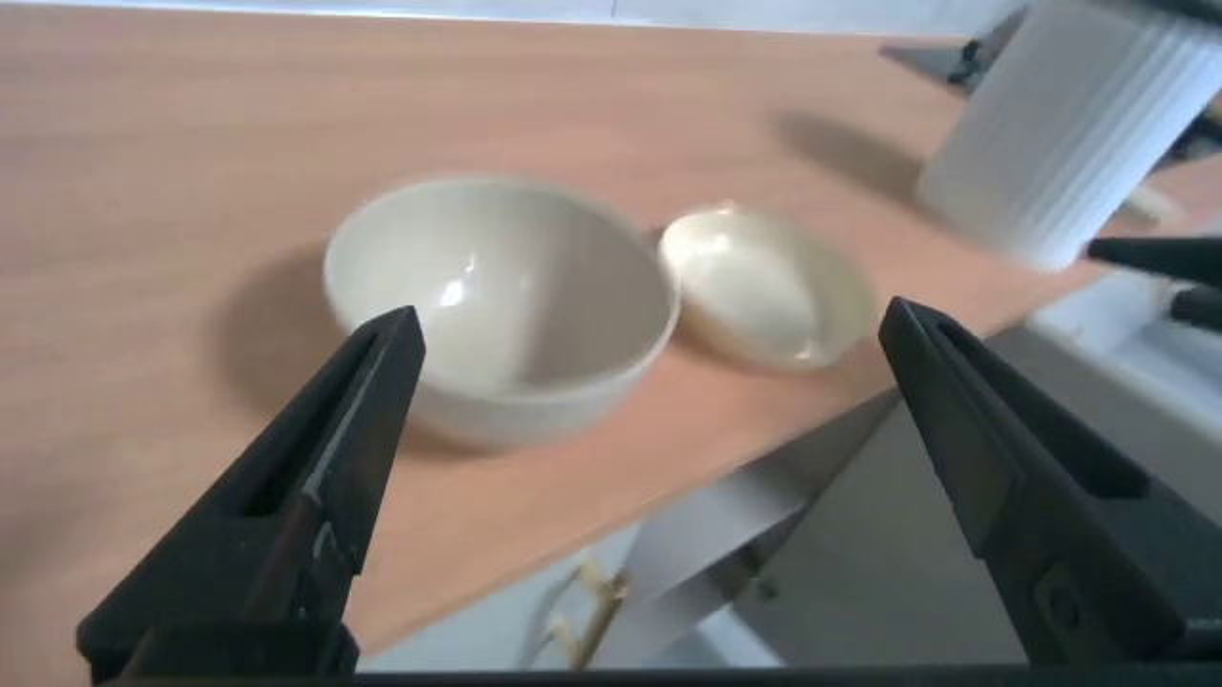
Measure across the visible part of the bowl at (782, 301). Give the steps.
Real size: about 13.6 cm
Edges: (661, 241), (860, 340)
Size in the image = sqrt((860 - 661)^2 + (340 - 241)^2) = 222 px
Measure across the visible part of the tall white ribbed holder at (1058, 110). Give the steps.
Real size: about 14.5 cm
Edges: (994, 67), (1147, 171)
Size in the image = sqrt((1147 - 994)^2 + (171 - 67)^2) = 185 px
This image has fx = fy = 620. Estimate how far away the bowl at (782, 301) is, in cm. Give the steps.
Distance = focal length * real size / size in the image = 620 * 13.6 / 222 = 38.0 cm
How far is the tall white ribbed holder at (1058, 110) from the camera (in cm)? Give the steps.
Distance = focal length * real size / size in the image = 620 * 14.5 / 185 = 48.6 cm
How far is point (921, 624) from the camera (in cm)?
69.8
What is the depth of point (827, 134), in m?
0.712
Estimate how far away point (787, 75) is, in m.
0.850
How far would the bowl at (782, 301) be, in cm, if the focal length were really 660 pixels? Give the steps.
Distance = focal length * real size / size in the image = 660 * 13.6 / 222 = 40.4 cm
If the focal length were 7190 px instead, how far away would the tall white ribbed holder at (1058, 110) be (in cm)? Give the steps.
Distance = focal length * real size / size in the image = 7190 * 14.5 / 185 = 563.5 cm
